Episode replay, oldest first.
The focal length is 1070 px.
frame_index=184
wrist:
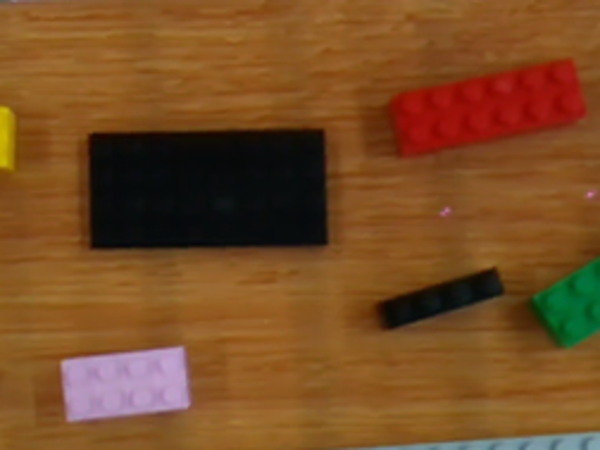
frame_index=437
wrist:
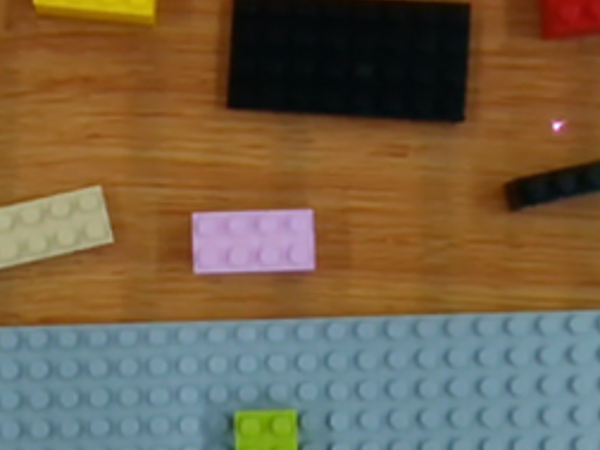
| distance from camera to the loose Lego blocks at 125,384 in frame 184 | 0.28 m. |
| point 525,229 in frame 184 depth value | 0.30 m. |
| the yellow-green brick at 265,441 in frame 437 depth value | 0.28 m. |
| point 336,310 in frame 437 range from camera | 0.29 m. |
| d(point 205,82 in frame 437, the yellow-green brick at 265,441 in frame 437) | 0.10 m. |
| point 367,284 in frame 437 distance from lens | 0.29 m. |
